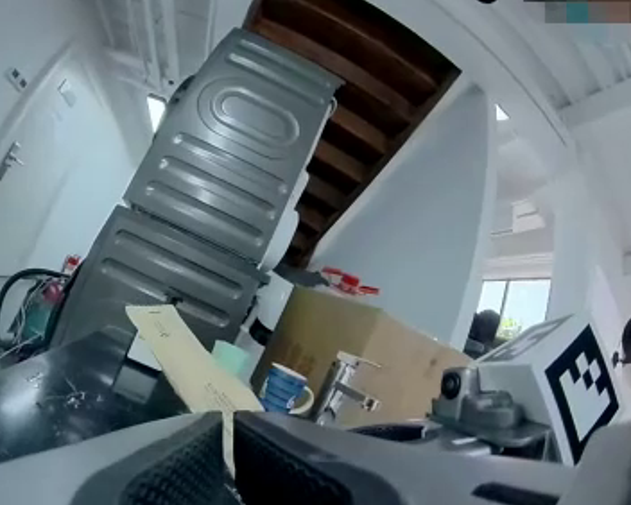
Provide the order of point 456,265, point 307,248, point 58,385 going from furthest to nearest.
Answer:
point 307,248
point 456,265
point 58,385

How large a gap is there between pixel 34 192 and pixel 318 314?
254.1 cm

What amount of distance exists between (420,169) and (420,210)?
350mm

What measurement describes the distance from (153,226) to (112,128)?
2875mm

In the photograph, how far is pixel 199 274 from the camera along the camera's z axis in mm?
711

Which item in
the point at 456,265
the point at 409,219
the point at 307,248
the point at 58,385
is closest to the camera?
the point at 58,385

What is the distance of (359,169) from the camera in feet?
6.72

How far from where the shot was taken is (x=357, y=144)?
6.226ft

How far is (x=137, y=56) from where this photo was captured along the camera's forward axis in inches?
68.51

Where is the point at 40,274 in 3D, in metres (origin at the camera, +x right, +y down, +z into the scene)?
(-1.356, 0.080, 0.895)

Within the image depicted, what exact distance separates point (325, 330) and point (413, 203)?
1.23m

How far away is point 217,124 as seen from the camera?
782 millimetres

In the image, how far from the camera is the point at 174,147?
28.20 inches

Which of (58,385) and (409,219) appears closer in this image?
(58,385)

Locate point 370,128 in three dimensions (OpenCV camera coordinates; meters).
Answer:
(0.399, -0.846, 1.865)

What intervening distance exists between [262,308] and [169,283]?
0.79 meters

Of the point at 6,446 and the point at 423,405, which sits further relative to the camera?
the point at 423,405

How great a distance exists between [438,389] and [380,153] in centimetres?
159.7

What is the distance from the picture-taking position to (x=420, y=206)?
1639mm

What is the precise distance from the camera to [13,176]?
3.885ft

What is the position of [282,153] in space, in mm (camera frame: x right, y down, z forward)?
(-96, -324, 865)

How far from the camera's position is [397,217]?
71.02 inches

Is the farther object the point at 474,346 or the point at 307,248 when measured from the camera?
the point at 307,248
